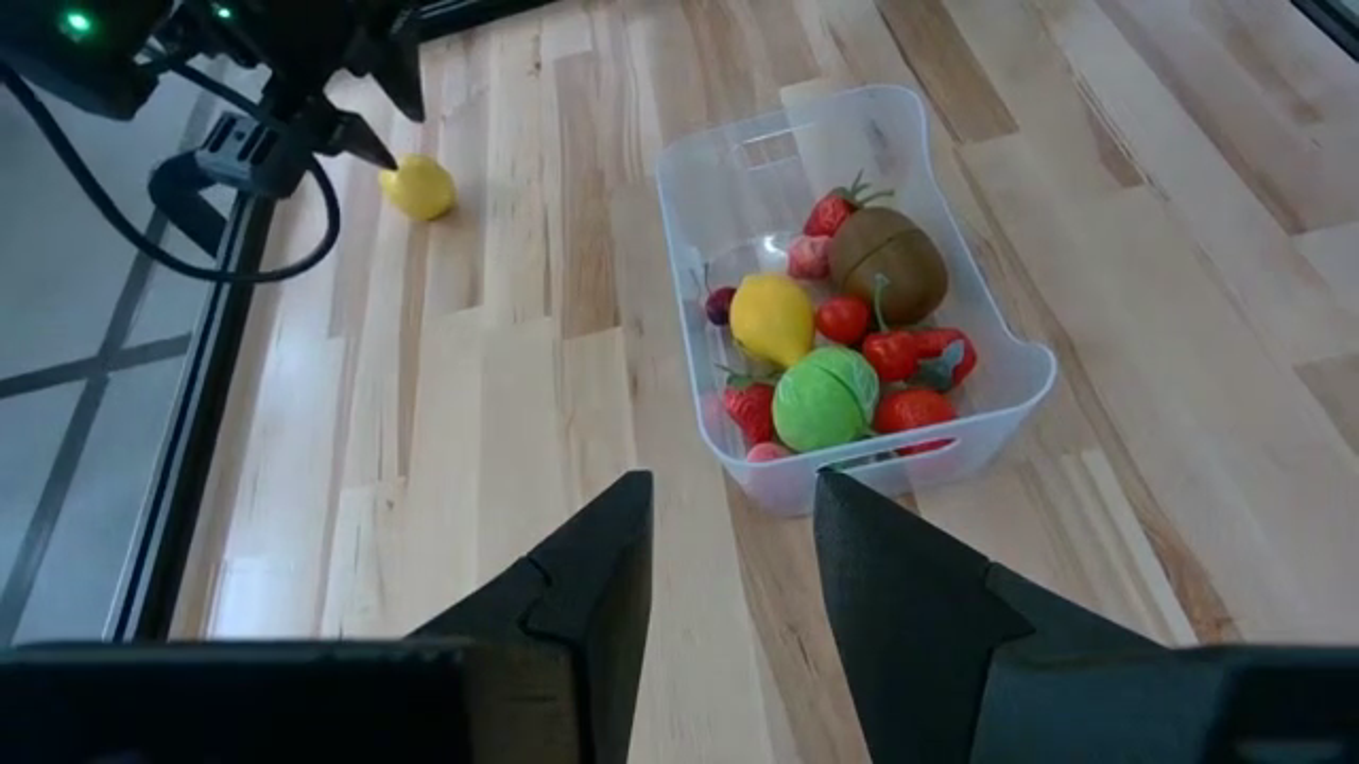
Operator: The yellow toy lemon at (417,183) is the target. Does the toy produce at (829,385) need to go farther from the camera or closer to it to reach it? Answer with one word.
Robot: farther
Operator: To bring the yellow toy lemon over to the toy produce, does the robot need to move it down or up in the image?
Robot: down
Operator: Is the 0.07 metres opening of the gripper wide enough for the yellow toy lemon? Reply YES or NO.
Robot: YES
